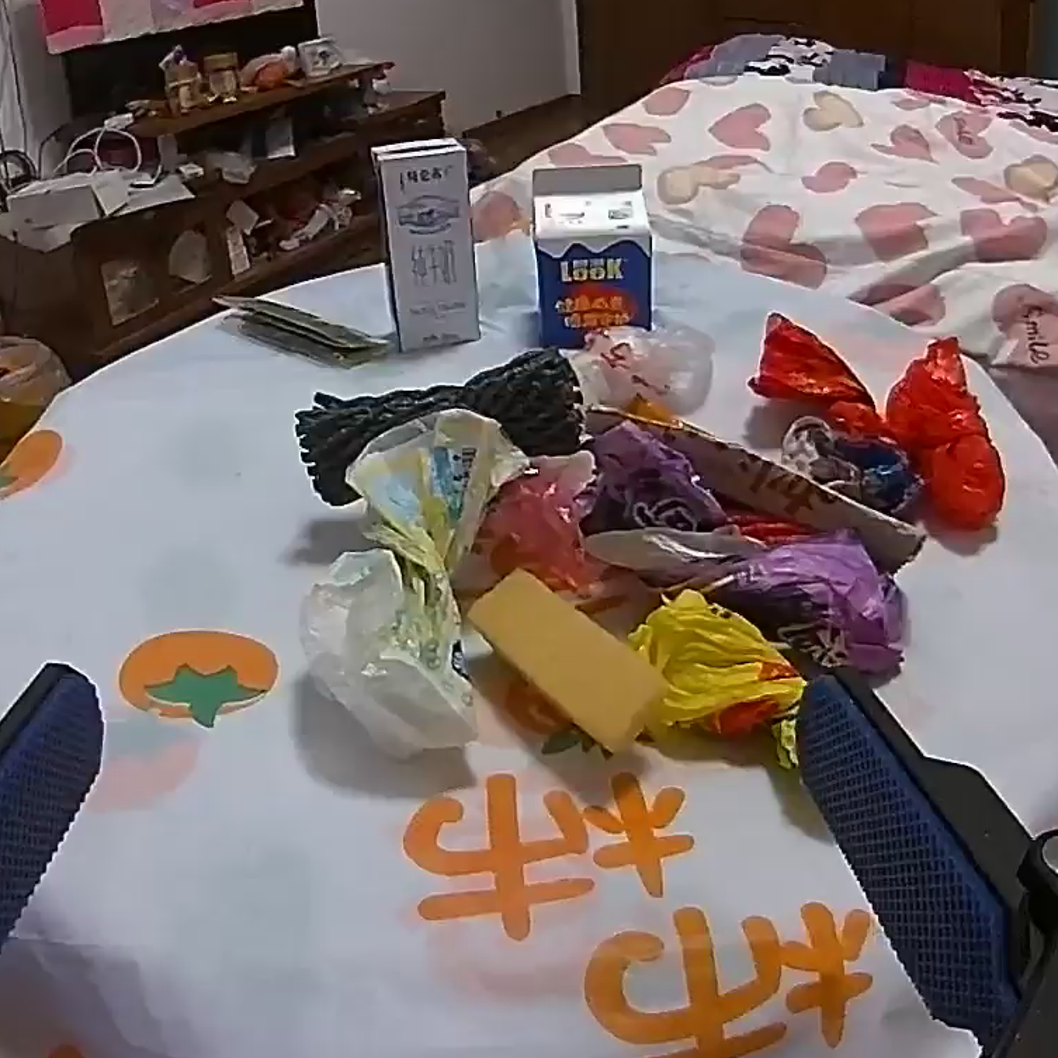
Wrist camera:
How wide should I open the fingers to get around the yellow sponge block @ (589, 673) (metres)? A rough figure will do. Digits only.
0.03
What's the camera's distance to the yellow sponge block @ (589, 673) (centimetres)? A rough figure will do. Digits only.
27
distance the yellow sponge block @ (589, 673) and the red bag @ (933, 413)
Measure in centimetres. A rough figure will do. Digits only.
22
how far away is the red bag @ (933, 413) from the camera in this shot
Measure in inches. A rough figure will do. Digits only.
14
